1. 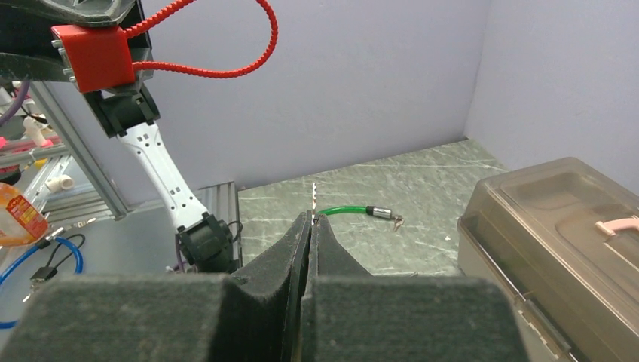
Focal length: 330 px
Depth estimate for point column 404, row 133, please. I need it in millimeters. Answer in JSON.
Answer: {"result_mm": 960}
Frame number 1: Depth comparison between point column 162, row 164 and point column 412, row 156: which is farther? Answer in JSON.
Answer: {"result": "point column 412, row 156"}
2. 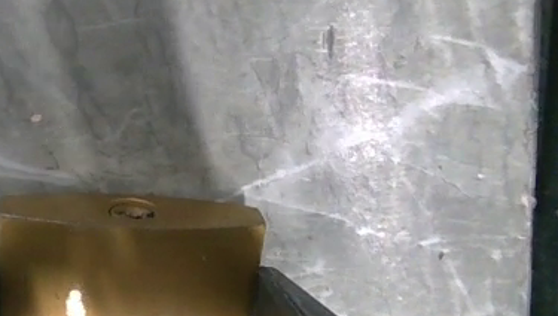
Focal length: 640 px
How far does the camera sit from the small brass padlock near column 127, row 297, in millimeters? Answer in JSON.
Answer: {"result_mm": 127}
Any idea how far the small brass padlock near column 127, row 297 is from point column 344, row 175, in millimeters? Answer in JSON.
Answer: {"result_mm": 57}
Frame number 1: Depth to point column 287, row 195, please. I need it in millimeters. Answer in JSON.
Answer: {"result_mm": 855}
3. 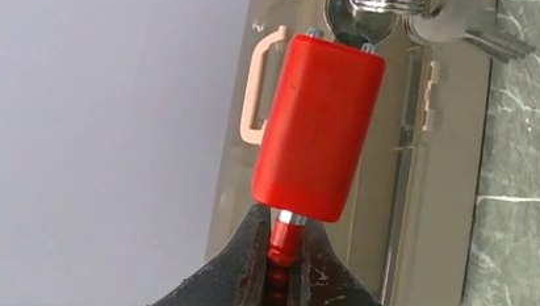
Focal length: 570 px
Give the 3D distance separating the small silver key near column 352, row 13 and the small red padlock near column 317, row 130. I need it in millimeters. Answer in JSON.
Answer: {"result_mm": 28}
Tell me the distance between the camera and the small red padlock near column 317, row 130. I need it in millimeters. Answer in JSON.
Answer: {"result_mm": 99}
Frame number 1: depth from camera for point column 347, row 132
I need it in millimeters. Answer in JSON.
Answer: {"result_mm": 906}
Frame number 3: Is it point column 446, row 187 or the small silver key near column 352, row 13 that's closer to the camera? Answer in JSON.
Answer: {"result": "small silver key near column 352, row 13"}
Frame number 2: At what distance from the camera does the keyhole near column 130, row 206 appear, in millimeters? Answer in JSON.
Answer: {"result_mm": 136}
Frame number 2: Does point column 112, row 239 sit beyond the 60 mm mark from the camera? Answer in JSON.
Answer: {"result": true}
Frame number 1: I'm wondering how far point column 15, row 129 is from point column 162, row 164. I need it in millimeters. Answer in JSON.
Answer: {"result_mm": 1131}
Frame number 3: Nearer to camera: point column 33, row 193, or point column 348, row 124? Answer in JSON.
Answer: {"result": "point column 348, row 124"}
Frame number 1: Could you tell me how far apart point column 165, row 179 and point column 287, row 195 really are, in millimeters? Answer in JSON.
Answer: {"result_mm": 348}
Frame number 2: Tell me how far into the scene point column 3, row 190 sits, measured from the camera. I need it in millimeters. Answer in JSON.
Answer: {"result_mm": 134}
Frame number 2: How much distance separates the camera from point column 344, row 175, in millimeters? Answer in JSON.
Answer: {"result_mm": 152}
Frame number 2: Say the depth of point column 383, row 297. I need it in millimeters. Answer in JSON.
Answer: {"result_mm": 166}
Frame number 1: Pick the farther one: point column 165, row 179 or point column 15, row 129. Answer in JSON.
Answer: {"result": "point column 15, row 129"}
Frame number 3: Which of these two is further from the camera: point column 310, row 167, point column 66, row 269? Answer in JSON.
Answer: {"result": "point column 66, row 269"}
